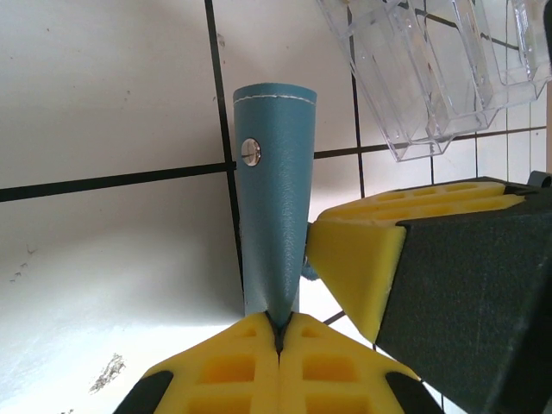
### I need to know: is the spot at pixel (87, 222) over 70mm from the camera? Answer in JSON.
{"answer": true}

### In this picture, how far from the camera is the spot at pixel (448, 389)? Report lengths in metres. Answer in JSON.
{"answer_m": 0.087}

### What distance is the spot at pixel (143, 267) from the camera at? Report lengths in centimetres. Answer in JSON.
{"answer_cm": 13.3}

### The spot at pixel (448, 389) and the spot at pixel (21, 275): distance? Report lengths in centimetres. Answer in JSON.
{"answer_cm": 13.0}

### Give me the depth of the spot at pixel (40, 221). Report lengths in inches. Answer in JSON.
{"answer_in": 4.4}

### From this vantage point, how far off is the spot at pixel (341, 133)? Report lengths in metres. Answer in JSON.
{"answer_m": 0.207}

